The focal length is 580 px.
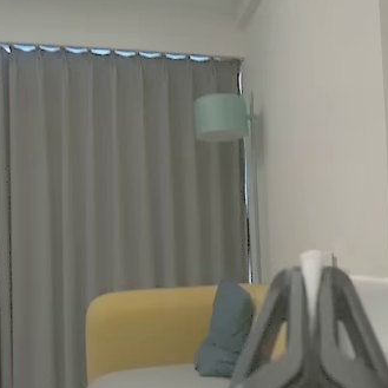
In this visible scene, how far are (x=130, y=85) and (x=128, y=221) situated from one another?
2.715 feet

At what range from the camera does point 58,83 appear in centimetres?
363.0

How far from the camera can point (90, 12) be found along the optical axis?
367.4 centimetres

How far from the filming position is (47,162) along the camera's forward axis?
3.562m

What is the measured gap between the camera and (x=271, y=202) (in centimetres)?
309.2

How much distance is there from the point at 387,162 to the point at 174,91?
217.8 cm

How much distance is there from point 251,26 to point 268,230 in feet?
4.109

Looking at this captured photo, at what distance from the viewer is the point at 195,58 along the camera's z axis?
12.330 ft

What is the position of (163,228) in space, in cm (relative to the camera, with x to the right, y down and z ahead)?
(-17.7, 21.2, 360.5)

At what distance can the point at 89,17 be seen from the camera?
12.048 feet

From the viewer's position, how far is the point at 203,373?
7.136 ft

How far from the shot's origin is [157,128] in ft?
12.062

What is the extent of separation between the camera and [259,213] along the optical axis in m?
3.420

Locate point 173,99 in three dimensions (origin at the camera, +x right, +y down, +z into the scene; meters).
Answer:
(-0.111, -0.581, 3.716)

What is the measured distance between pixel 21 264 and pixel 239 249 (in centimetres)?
125.9

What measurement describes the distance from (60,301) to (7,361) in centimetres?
42.6

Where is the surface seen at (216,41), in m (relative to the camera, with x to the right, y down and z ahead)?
(0.152, -0.959, 3.758)

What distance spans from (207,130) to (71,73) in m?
0.991
